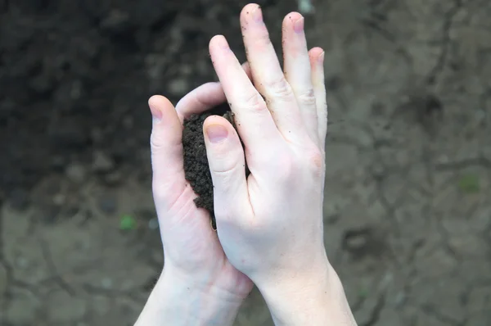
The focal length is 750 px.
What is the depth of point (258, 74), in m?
0.450
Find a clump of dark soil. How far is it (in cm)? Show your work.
Position in the image: (200, 157)
Endpoints: (202, 113), (212, 226)
Apparent size = sqrt((212 - 202)^2 + (226 - 113)^2) = 113 px
Physical size ≈ 7.2 cm
Distance from the camera = focal length * physical size / apparent size = 750 * 7.2 / 113 = 47.8 cm
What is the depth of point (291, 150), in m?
0.438
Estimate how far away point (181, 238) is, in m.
0.482
